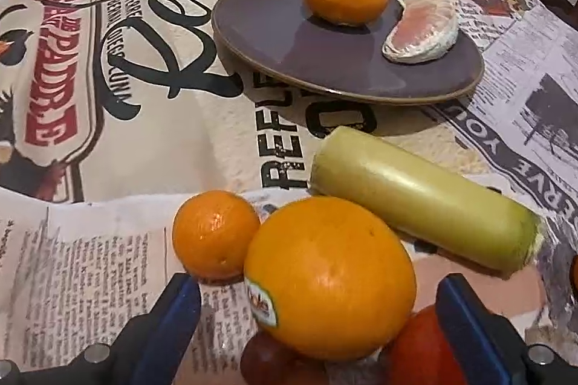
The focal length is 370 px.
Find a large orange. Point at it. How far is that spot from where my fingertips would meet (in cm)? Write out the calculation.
Where the fingertips would meet: at (318, 277), depth ≈ 13.1 cm
Large orange: at (329, 277), depth ≈ 9.9 cm
Forward = object depth - fingertip depth = 9.9 - 13.1 = -3.2 cm
Right of the fingertips ≈ 0.3 cm
Down from the fingertips ≈ -0.8 cm
Straight-line distance = √(forward² + right² + down²) = √((-3.2)² + 0.3² + (-0.8)²) = 3.3 cm
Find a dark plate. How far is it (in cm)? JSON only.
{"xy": [265, 23], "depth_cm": 24.3}
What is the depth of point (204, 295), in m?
0.14
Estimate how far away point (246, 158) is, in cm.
18.7
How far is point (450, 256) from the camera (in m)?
0.17
